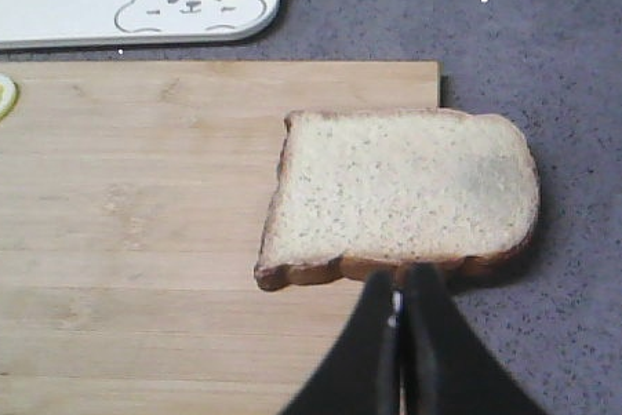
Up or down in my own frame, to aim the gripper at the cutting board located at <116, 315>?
down
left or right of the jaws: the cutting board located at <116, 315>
left
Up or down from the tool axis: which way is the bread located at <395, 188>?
down
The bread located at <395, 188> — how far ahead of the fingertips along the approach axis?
22.0 centimetres
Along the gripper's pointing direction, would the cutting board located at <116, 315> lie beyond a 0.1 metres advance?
yes
